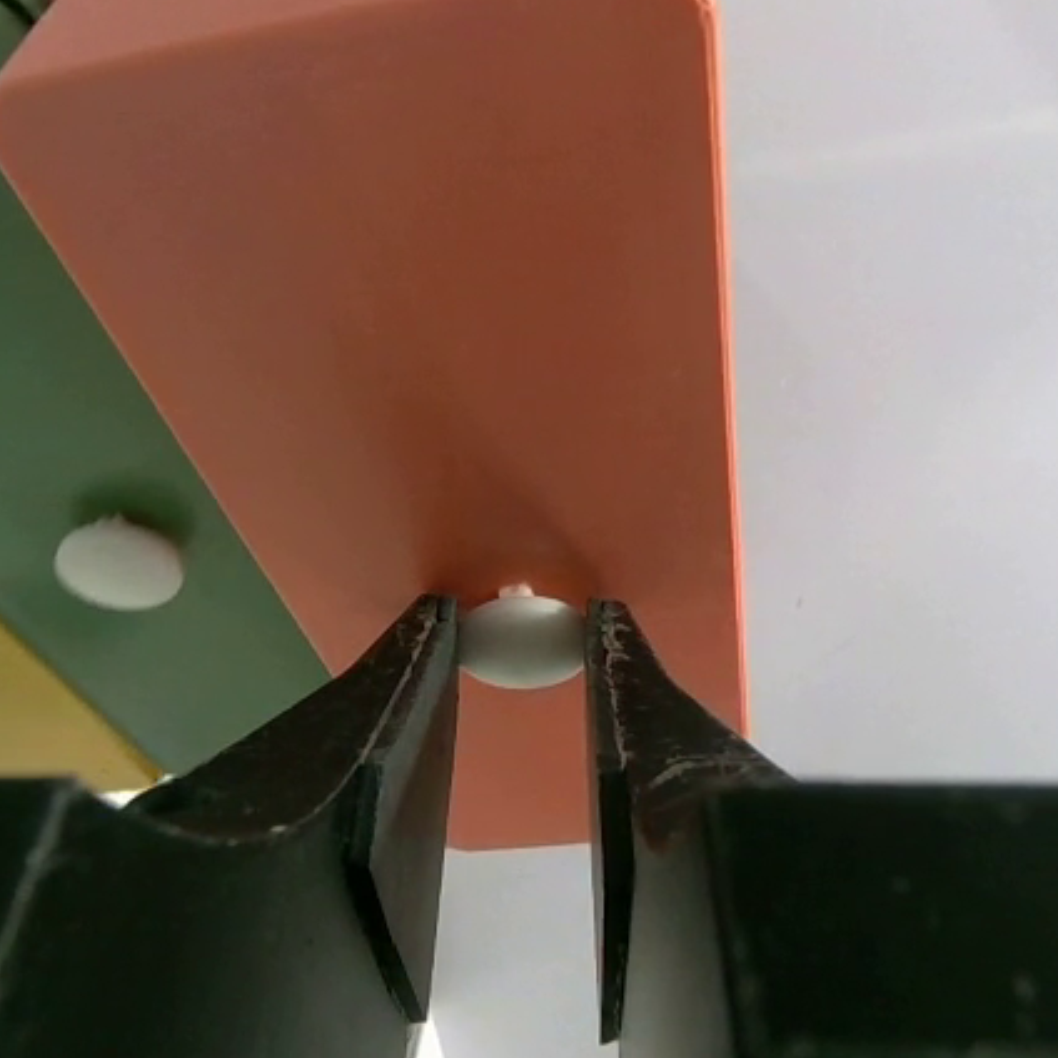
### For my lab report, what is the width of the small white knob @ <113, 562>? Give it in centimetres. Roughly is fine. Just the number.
2

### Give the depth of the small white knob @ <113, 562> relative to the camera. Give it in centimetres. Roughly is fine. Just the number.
17

